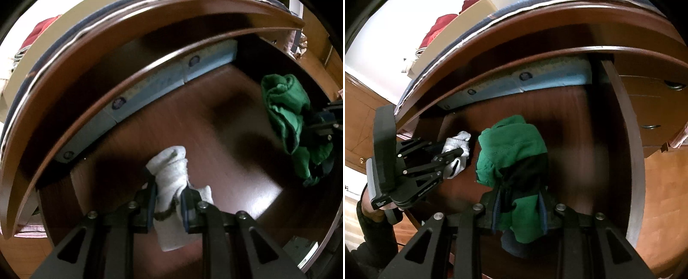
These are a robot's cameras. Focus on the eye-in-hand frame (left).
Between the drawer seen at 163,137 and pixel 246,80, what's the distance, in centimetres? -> About 19.6 centimetres.
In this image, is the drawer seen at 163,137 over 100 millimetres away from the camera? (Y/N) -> Y
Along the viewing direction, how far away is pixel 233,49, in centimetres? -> Its depth is about 18.8 centimetres.
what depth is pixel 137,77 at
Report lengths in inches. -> About 3.8 inches from the camera.
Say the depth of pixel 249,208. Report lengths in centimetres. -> Its depth is about 13.4 centimetres.
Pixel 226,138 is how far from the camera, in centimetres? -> That's 17.5 centimetres.
